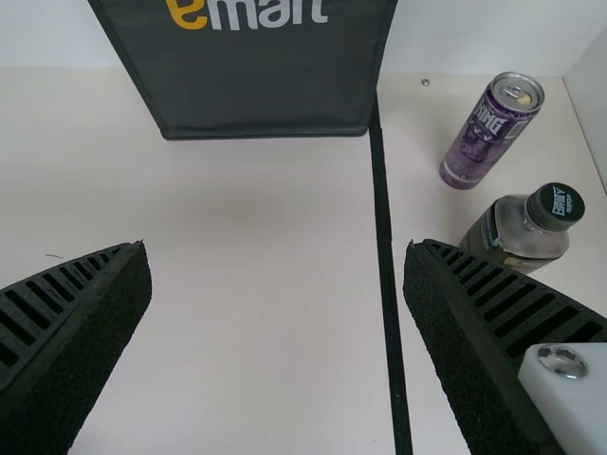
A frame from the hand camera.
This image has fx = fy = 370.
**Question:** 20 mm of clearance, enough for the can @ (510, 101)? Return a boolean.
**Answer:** False

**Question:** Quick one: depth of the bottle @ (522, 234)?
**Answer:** Around 333 mm

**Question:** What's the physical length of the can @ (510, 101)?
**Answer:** Around 157 mm

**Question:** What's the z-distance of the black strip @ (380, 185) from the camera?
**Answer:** Around 504 mm

